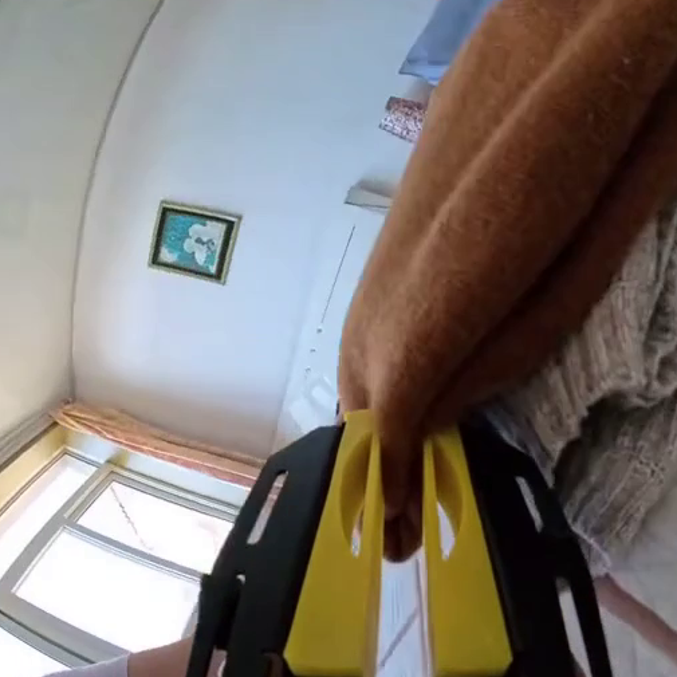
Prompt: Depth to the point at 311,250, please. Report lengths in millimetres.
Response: 2095 mm

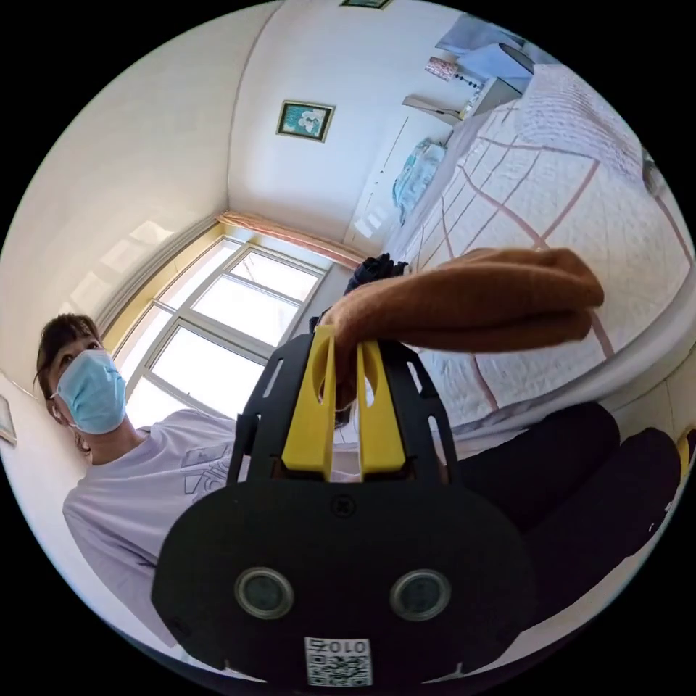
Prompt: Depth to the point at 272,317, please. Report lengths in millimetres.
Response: 1892 mm

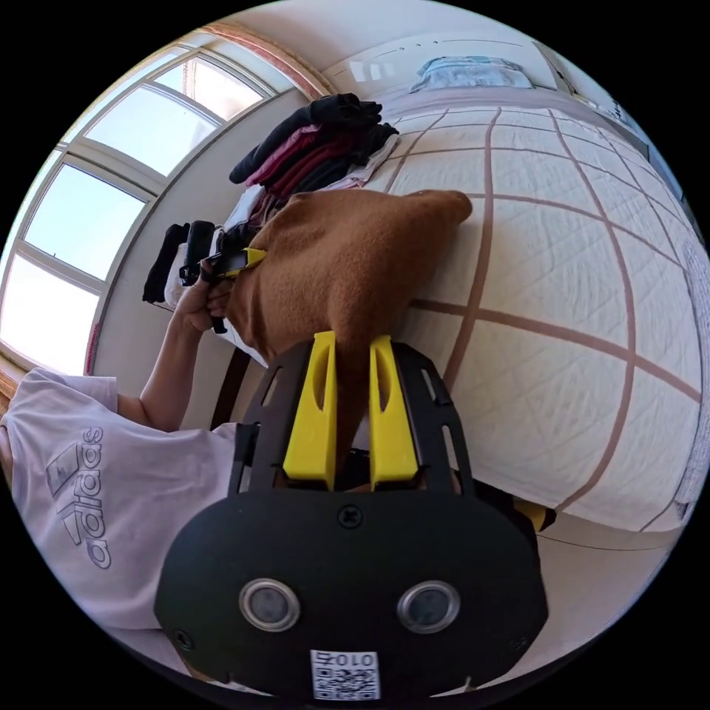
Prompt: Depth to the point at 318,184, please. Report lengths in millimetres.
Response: 343 mm

